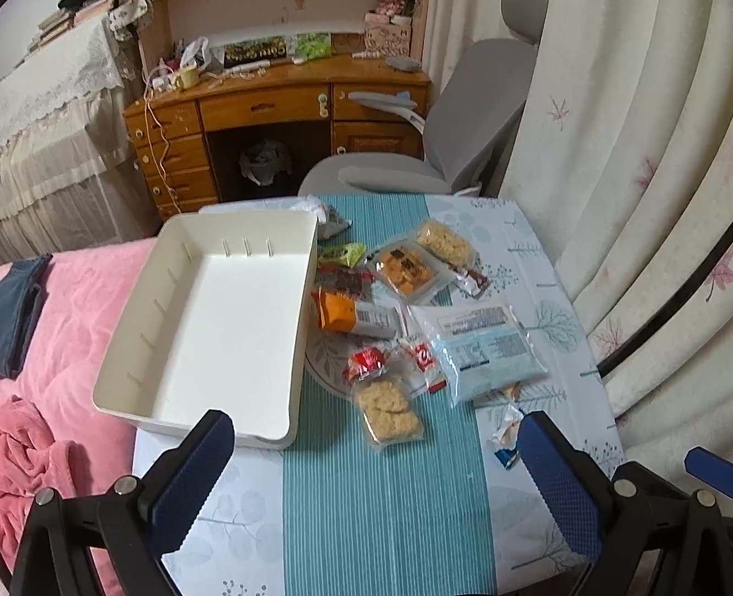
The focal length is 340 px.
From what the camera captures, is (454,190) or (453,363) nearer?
(453,363)

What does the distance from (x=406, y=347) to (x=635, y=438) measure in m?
0.413

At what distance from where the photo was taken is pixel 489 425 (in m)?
0.380

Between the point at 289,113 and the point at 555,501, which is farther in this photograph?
the point at 289,113

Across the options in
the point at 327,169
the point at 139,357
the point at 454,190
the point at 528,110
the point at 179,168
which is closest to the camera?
the point at 139,357

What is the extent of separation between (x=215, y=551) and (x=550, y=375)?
48.7 centimetres

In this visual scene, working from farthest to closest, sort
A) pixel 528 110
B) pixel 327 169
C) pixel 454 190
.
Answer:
1. pixel 327 169
2. pixel 454 190
3. pixel 528 110

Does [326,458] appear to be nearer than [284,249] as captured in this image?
Yes

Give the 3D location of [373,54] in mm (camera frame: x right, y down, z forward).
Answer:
(23, -1060, 1204)

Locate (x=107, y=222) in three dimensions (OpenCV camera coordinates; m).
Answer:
(-1.190, -0.366, 1.202)

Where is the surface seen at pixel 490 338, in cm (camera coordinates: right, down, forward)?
(15.4, 4.9, 40.1)

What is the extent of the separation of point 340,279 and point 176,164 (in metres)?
1.156

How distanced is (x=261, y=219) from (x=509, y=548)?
549mm

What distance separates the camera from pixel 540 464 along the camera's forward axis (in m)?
0.088

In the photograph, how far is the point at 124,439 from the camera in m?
0.456

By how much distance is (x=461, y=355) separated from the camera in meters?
0.376

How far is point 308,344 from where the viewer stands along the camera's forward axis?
44.2 centimetres

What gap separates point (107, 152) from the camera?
101.6 cm

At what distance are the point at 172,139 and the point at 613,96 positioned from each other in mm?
1389

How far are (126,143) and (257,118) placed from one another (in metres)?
0.631

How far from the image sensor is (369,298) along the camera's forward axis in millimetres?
490

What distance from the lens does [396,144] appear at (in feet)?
4.021

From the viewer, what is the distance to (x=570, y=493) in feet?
0.226
